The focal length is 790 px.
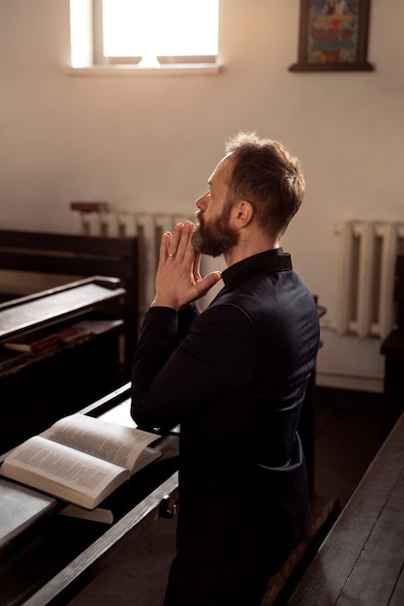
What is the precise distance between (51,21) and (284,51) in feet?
5.04

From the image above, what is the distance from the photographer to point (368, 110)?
435 cm

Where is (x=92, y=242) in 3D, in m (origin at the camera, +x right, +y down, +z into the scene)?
(-0.67, -0.37, 4.85)

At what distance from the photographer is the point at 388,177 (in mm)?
4375

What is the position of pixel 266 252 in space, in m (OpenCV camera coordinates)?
(0.14, -0.11, 1.74)

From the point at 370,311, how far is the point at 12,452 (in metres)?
2.99

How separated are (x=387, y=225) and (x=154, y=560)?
226 centimetres

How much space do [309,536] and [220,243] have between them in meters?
1.67

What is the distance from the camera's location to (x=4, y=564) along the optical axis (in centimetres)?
159

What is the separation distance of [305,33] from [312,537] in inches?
108

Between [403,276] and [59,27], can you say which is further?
[59,27]

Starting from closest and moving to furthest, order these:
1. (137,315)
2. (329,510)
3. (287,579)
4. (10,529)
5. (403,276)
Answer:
(10,529) < (287,579) < (329,510) < (403,276) < (137,315)

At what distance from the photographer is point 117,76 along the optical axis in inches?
191

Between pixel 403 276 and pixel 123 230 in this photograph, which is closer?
pixel 403 276

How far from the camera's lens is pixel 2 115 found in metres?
5.21

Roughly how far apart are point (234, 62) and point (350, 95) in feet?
2.32

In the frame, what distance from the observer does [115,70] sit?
4805 mm

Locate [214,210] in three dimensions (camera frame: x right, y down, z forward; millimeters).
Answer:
(28, -205, 1750)

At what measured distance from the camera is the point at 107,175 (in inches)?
199

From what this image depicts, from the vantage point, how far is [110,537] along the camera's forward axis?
5.49 ft

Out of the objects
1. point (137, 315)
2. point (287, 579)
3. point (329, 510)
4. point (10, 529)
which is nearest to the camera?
point (10, 529)

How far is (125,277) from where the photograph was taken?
15.9ft
